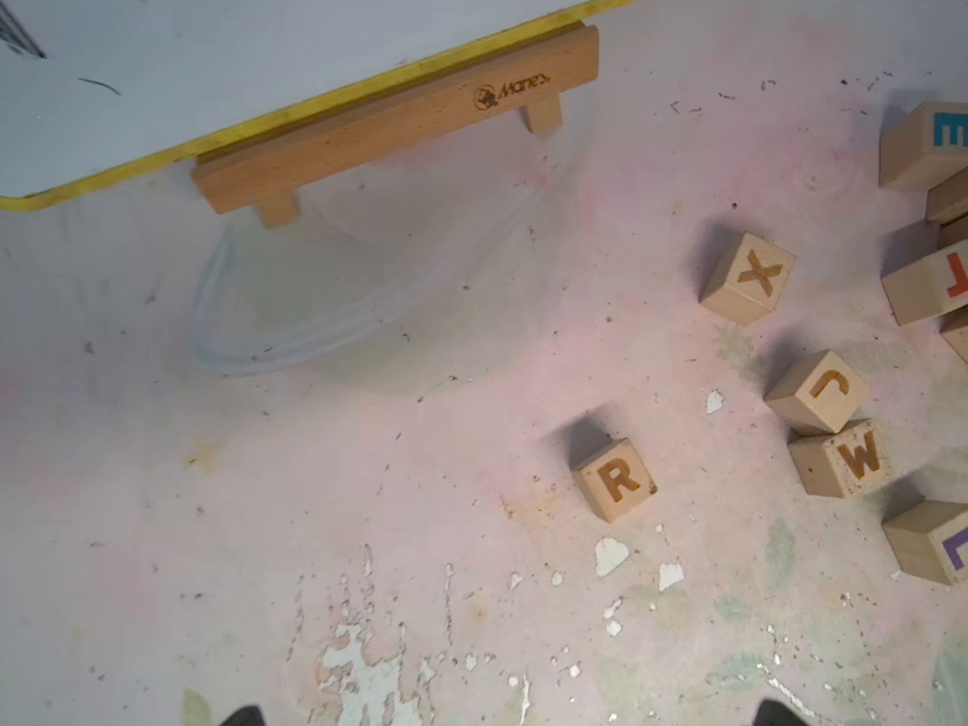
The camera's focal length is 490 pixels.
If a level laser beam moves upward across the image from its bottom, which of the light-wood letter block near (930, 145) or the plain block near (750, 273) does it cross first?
The plain block.

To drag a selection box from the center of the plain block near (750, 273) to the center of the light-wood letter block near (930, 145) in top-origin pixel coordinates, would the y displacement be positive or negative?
Negative.

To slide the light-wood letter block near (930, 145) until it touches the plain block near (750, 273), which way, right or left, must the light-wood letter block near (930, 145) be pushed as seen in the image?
Left.

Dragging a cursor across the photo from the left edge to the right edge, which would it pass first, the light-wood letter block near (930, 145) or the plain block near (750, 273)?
The plain block.

